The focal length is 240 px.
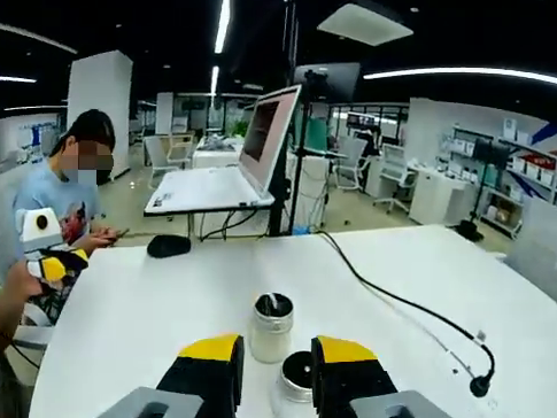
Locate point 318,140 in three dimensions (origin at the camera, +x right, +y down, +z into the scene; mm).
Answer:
(293, -505, 1719)

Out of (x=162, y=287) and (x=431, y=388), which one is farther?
(x=162, y=287)

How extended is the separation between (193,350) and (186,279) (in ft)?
1.22

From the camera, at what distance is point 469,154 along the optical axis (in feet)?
12.22

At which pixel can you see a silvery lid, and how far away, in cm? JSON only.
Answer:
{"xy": [271, 326], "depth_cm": 24.0}

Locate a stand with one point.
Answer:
[278, 211]

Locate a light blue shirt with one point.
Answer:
[57, 200]

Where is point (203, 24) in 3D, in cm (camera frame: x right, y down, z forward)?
(-117.2, -297.7, 290.7)

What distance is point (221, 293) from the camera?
391mm

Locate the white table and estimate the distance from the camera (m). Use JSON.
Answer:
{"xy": [142, 320], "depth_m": 0.300}

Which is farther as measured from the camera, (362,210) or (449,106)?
(449,106)

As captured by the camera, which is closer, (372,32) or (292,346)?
(292,346)

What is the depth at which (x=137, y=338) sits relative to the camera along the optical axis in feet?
0.87

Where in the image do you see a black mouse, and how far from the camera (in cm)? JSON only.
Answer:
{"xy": [168, 246], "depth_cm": 48.8}

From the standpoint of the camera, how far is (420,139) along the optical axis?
4.66m

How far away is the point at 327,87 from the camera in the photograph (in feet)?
5.33

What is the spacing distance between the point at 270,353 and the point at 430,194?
10.920 ft

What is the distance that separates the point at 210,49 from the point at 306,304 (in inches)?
204.99

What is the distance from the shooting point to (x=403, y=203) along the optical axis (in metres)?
3.50

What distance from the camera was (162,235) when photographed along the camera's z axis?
1.640 feet

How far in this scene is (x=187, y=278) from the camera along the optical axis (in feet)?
1.38

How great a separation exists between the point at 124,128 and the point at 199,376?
17.989ft
